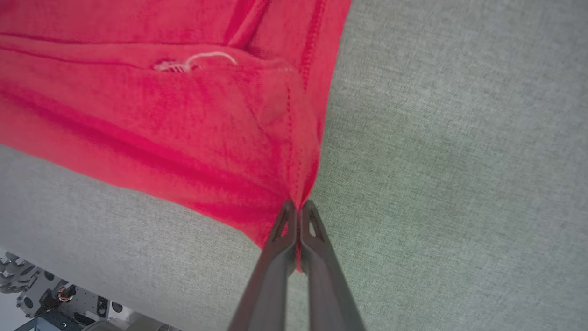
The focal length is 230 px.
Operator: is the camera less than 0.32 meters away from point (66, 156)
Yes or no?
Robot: yes
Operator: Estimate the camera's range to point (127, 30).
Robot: Estimated at 0.113 meters.
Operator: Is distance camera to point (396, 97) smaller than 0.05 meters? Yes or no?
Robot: no
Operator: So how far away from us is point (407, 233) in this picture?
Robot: Around 0.124 meters.
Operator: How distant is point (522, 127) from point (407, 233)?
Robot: roughly 0.077 meters
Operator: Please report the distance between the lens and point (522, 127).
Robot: 0.111 meters from the camera.
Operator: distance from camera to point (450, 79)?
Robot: I'd estimate 0.110 meters.
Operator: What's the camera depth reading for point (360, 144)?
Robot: Roughly 0.119 meters.
